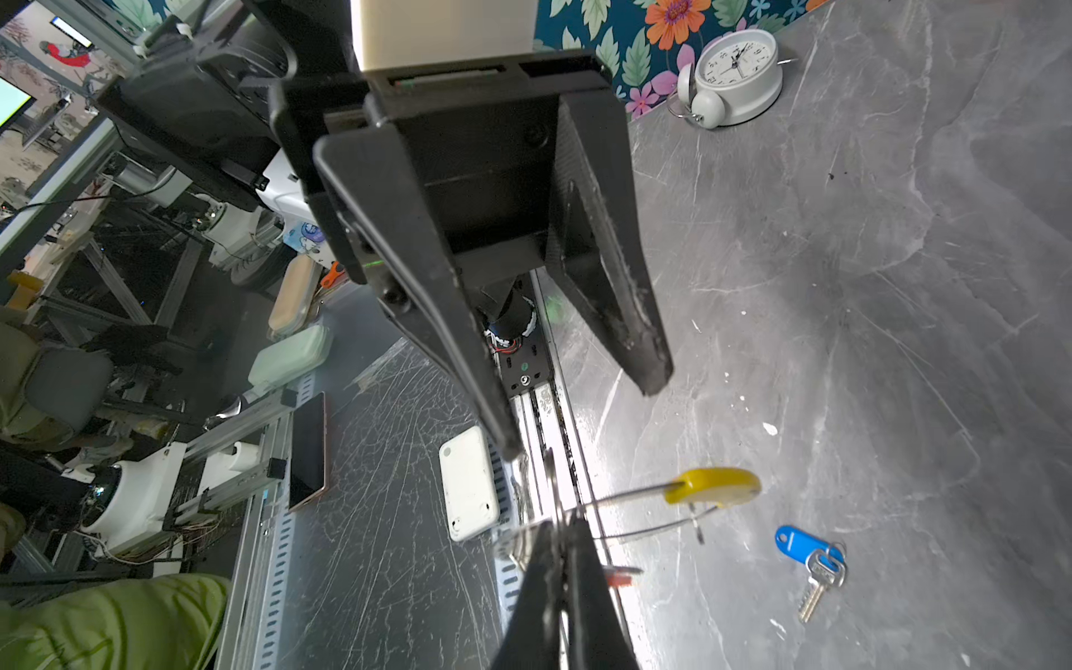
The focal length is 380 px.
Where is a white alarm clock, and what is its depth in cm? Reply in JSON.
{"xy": [735, 87], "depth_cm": 49.7}
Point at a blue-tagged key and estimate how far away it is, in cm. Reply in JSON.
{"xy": [794, 540], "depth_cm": 31.9}
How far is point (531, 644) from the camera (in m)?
0.06
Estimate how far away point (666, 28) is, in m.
0.60
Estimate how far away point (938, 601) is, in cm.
27.3
